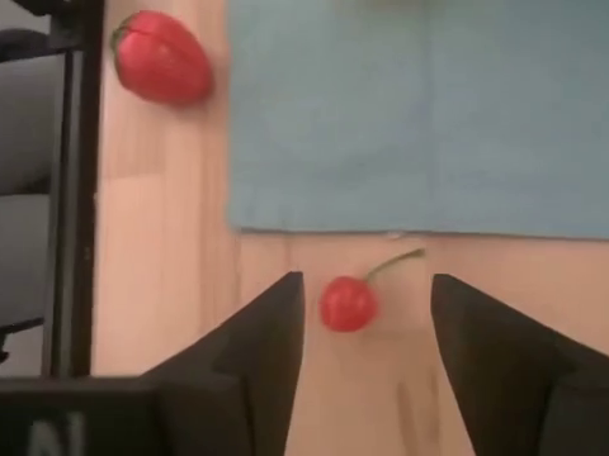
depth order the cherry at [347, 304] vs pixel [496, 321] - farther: the cherry at [347, 304]
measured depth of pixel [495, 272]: 180mm
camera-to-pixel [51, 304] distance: 247mm
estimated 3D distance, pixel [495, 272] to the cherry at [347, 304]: 69mm
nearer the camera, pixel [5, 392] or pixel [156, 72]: pixel [5, 392]
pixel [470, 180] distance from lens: 185mm
